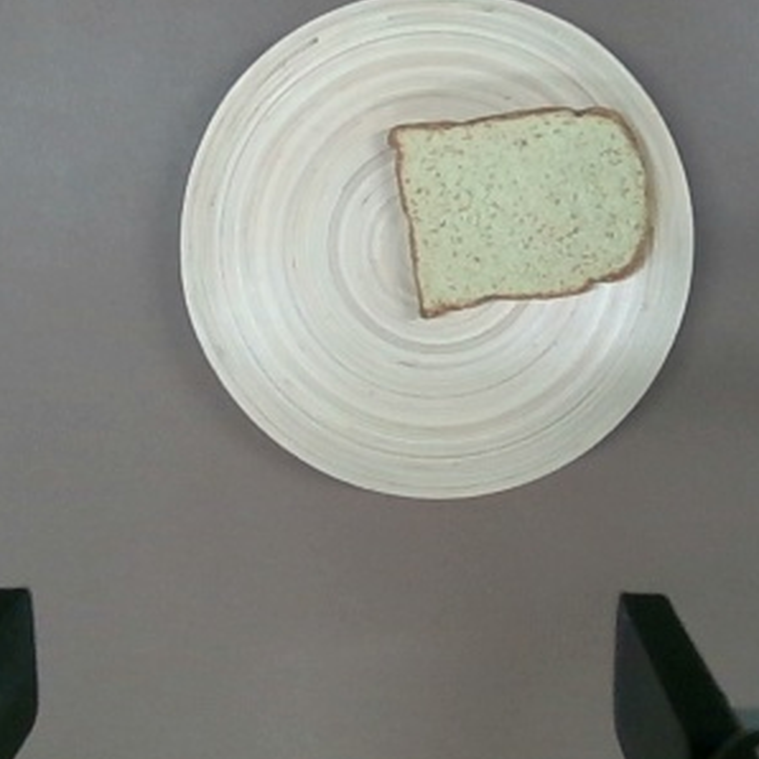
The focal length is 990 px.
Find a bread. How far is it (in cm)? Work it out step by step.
Location: (528, 202)
Edges: (408, 222), (647, 185)
Apparent size = √((647 − 408)² + (222 − 185)²) = 242 px
True size ≈ 14.1 cm
Distance = focal length × true size / apparent size = 990 × 14.1 / 242 = 57.7 cm
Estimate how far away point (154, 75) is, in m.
0.614
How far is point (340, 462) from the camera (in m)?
0.612
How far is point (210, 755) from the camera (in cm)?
66.1
